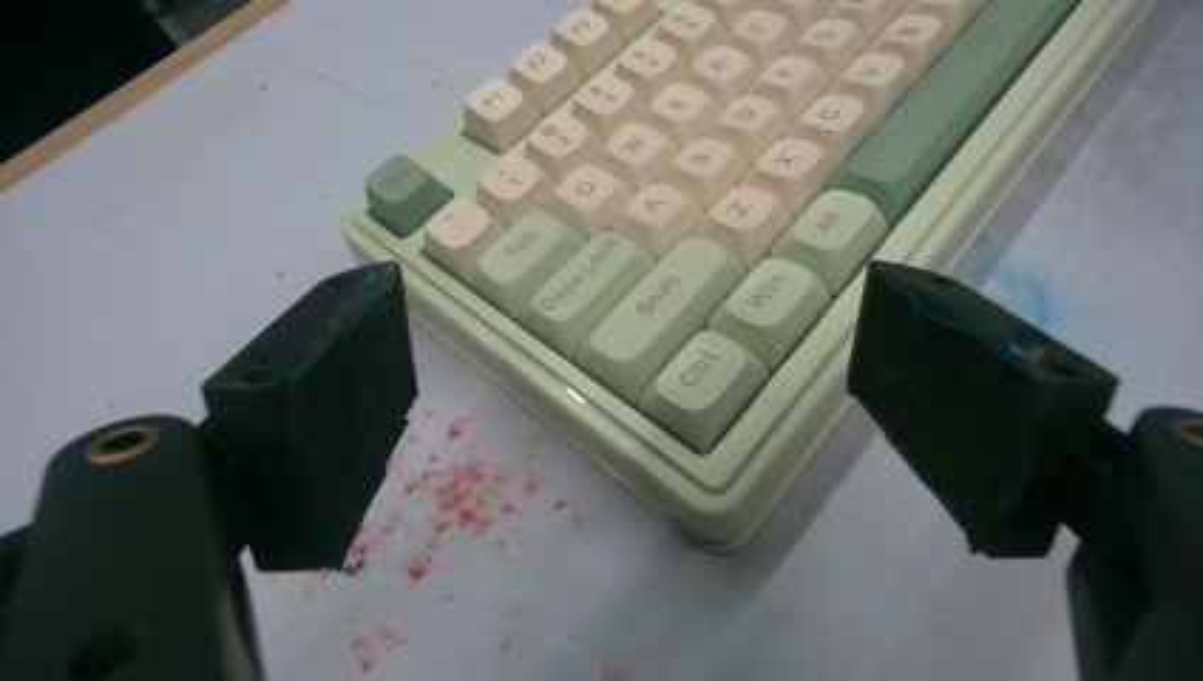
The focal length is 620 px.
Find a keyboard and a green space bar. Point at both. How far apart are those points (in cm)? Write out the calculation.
Keyboard: at (713, 148), depth ≈ 15.7 cm
Green space bar: at (892, 168), depth ≈ 14.2 cm
Offset in the image plane ≈ 4.0 cm
Depth offset = 15.7 − 14.2 = 1.5 cm
Straight-line distance = √(offset in the image plane² + depth offset²) = √(4.0² + 1.5²) = 4.3 cm
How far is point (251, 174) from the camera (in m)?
0.263
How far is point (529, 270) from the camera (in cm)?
14.8
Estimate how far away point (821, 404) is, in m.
0.125
